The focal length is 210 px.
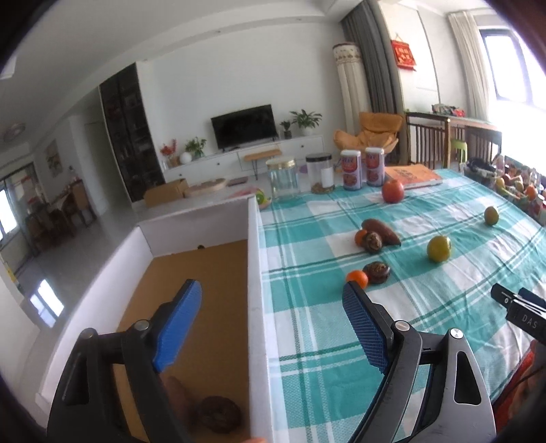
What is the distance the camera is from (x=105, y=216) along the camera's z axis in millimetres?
3120

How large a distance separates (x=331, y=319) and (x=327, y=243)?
0.18m

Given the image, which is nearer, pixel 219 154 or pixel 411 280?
pixel 411 280

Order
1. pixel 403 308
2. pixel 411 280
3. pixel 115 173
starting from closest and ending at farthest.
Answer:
pixel 403 308 < pixel 411 280 < pixel 115 173

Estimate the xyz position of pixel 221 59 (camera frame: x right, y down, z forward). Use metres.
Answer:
(-0.695, -2.382, 2.266)

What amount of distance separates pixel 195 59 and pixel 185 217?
122.86 inches

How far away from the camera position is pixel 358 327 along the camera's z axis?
0.09m

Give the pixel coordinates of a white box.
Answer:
(254,273)

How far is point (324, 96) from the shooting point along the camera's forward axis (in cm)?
255.2

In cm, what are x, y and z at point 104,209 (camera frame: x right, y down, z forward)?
(-344.1, -33.9, 338.2)

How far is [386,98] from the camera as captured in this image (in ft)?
6.54

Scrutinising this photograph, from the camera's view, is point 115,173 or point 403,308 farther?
point 115,173

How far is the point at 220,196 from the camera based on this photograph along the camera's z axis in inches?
96.06

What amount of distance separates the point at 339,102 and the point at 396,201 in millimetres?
2799

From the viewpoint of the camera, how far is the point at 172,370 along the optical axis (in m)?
0.22

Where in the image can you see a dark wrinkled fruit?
(218, 414)

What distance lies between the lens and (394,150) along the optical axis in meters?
2.21

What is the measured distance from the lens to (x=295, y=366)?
0.22 m

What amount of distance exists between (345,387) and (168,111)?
3418 millimetres
